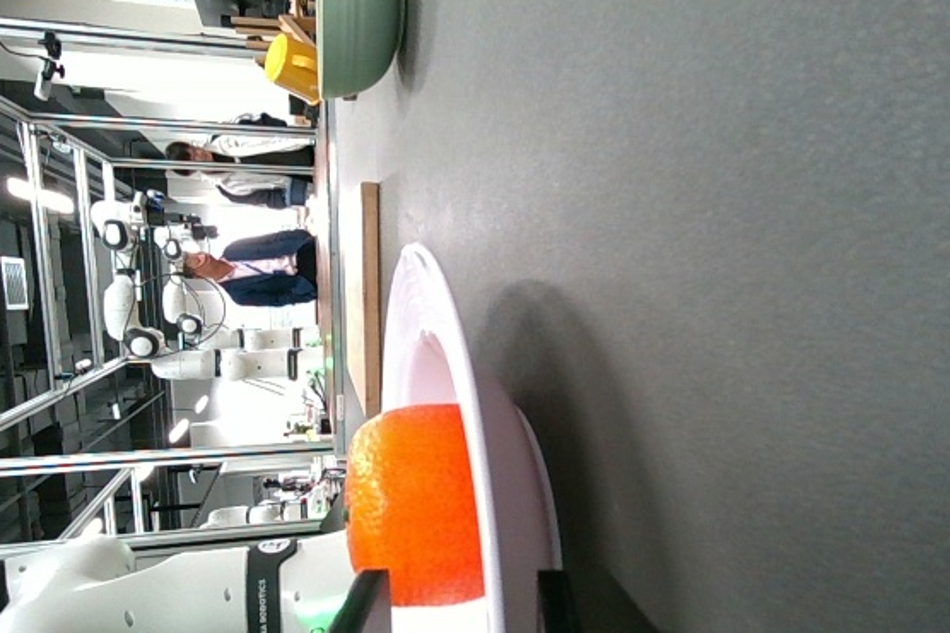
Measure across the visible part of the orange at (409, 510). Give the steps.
Physical size ≈ 5.9 cm
Edges: (399, 409), (420, 605)
Size in the image = √((420 − 399)² + (605 − 409)²) = 197 px
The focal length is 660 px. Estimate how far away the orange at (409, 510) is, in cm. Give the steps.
Distance = focal length × physical size / size in the image = 660 × 5.9 / 197 = 19.8 cm
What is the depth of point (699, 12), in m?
0.118
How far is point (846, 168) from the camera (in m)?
0.088
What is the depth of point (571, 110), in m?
0.175
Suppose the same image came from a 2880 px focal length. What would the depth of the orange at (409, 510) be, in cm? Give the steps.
Distance = focal length × physical size / size in the image = 2880 × 5.9 / 197 = 86.3 cm
